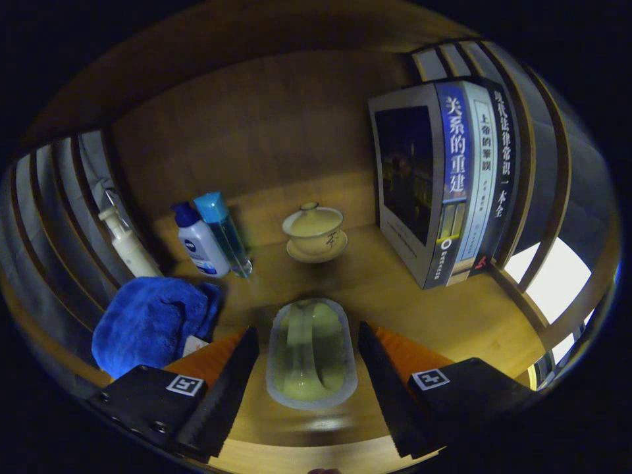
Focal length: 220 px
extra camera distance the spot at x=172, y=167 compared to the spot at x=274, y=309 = 39 mm
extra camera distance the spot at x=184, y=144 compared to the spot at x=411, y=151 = 76 mm
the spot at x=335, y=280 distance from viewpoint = 282 mm
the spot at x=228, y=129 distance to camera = 271 mm
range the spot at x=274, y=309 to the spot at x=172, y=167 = 311 mm
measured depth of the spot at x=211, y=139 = 275 mm
